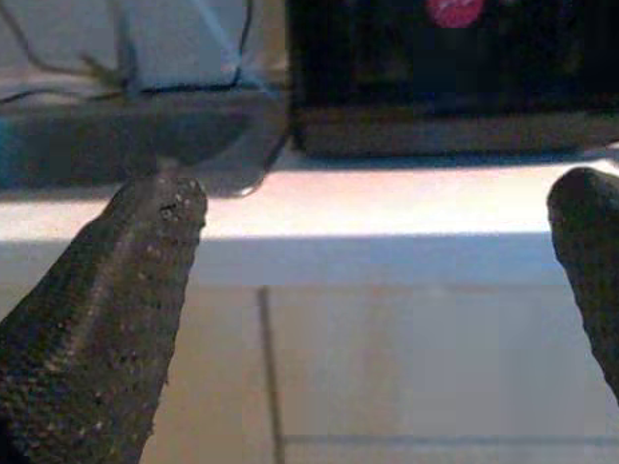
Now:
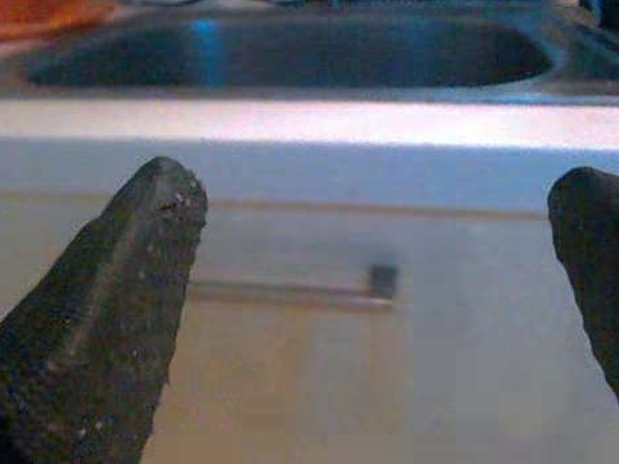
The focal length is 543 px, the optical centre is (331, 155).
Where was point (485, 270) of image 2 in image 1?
hidden
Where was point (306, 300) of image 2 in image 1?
out of view
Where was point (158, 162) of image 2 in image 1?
on the gripper
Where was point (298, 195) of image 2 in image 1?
out of view
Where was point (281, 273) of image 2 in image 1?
out of view
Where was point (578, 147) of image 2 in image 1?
hidden
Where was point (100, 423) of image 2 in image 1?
on the gripper
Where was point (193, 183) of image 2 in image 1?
on the gripper
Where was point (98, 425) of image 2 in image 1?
on the gripper
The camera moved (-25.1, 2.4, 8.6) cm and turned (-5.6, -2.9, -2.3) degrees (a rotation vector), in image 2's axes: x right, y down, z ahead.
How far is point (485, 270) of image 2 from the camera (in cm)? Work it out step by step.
Same point in image 1: hidden, so can't triangulate
Depth by eye ≈ 29.1 cm
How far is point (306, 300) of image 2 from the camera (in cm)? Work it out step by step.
Same point in image 1: out of view, so can't triangulate
Depth by eye ≈ 30.6 cm
